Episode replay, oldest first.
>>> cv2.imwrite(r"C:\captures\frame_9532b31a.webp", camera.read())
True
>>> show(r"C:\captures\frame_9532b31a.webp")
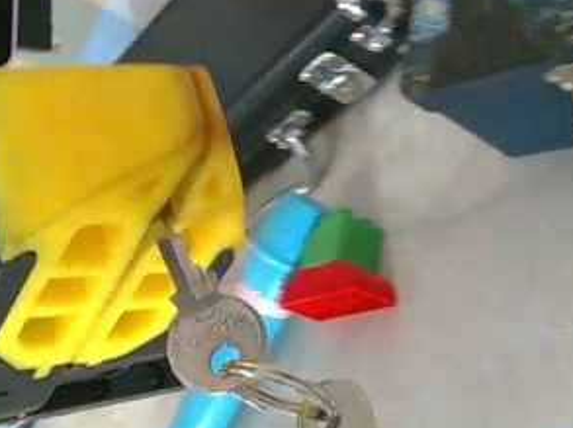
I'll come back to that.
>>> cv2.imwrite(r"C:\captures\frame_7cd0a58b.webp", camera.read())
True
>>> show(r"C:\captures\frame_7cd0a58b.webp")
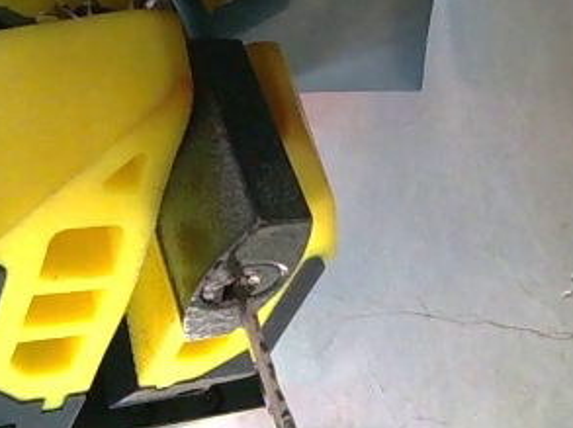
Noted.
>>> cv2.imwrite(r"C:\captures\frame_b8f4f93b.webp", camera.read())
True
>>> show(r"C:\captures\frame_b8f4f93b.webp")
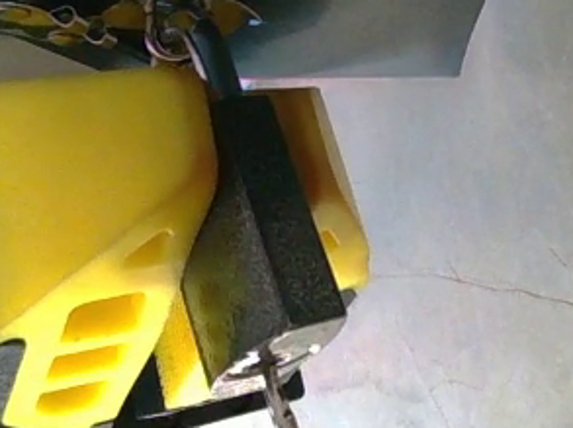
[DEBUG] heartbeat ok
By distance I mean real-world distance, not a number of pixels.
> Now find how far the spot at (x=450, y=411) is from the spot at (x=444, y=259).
1.7 inches
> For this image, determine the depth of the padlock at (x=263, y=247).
3.3 inches
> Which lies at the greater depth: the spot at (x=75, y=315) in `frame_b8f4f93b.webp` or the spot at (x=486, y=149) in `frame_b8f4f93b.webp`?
the spot at (x=486, y=149) in `frame_b8f4f93b.webp`
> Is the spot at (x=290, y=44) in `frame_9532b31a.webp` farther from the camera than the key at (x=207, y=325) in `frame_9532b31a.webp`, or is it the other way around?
the spot at (x=290, y=44) in `frame_9532b31a.webp`
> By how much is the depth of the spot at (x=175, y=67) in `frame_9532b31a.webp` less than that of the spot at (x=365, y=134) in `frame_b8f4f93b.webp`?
5.1 inches
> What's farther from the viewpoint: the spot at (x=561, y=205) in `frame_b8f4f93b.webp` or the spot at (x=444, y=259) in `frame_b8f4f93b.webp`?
the spot at (x=444, y=259) in `frame_b8f4f93b.webp`
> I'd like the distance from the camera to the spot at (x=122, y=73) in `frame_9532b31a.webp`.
5.1 inches
